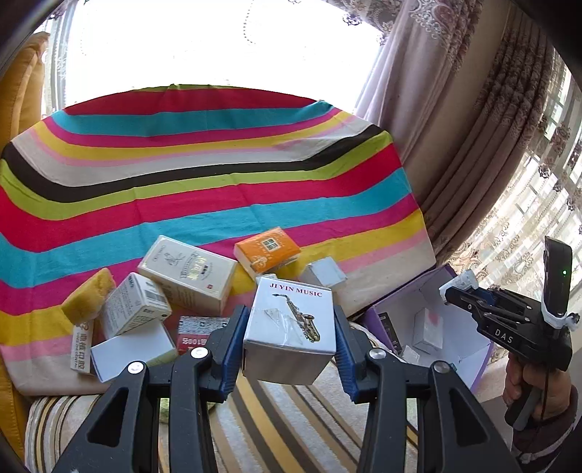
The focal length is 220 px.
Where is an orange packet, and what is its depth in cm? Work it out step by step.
Location: (267, 249)
Endpoints: (258, 234), (276, 269)
Apparent size = √((276 - 258)² + (269 - 234)²) = 39 px
Actual size ≈ 5.2 cm
Depth = focal length × actual size / apparent size = 220 × 5.2 / 39 = 29.3 cm
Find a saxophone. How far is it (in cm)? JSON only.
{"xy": [289, 320], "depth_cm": 9.4}
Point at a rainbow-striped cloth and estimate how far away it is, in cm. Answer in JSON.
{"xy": [204, 182], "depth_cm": 38.5}
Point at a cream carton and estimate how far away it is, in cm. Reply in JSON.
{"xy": [187, 273], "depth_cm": 20.3}
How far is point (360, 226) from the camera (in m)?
0.420
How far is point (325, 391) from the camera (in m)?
0.152
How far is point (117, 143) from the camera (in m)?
0.375
